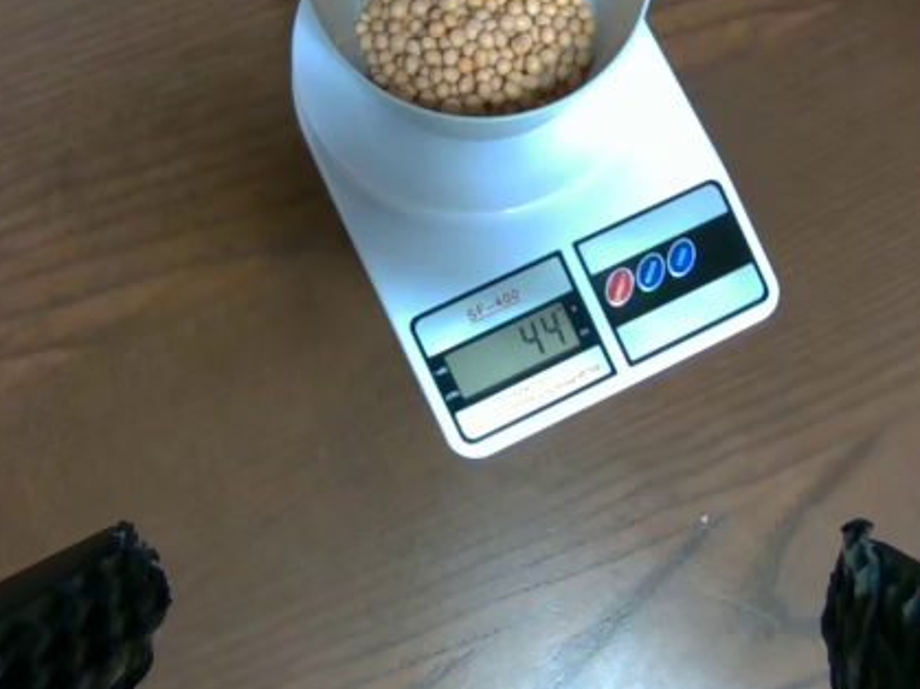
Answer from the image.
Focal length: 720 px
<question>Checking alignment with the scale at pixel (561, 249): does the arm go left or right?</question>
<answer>Right</answer>
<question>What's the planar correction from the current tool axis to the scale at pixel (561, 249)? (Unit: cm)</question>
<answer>Right 2.5 cm / down 2.6 cm</answer>
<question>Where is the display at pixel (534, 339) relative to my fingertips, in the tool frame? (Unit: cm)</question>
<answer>Right 1.4 cm / down 5.8 cm / forward 18.5 cm</answer>
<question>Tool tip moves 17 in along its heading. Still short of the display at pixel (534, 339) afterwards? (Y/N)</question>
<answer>N</answer>
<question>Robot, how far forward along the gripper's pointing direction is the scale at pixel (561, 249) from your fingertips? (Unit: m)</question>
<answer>0.203 m</answer>
